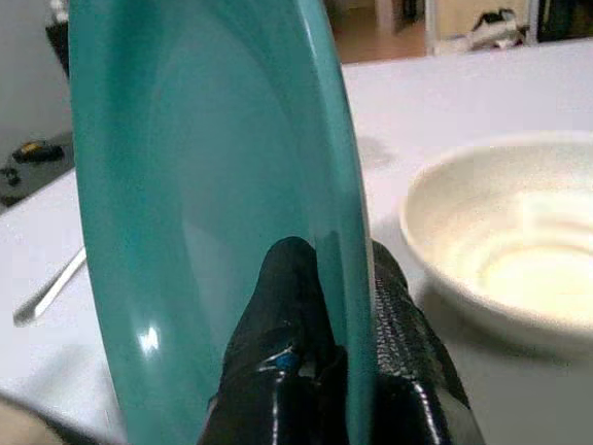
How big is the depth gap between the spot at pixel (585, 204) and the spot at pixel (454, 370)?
Around 18.6 centimetres, I think.
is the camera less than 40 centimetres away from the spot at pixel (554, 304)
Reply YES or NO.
YES.
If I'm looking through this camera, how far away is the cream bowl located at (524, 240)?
Close to 25.8 centimetres.
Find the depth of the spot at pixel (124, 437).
Around 20.8 centimetres.
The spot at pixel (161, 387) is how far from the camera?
It's 19.9 centimetres away.
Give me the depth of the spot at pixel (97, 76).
The depth is 17.8 centimetres.
